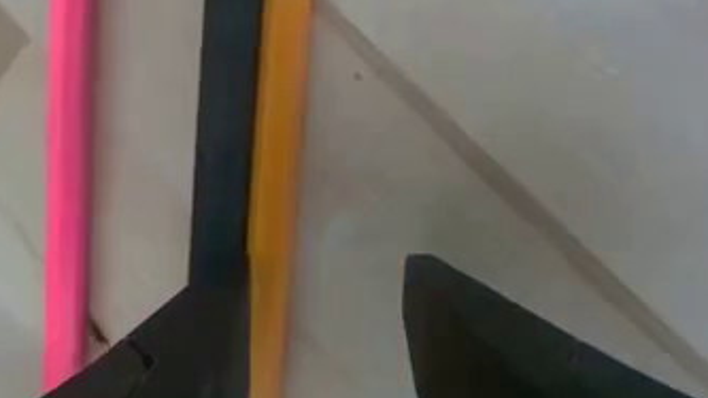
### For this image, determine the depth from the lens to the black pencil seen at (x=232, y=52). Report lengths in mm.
113 mm

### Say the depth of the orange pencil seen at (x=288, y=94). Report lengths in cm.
11.4 cm

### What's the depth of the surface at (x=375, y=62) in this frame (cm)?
11.4 cm

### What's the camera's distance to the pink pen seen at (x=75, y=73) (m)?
0.122 m

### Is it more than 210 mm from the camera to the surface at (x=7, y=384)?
nope

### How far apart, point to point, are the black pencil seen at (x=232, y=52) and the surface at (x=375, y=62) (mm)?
24 mm

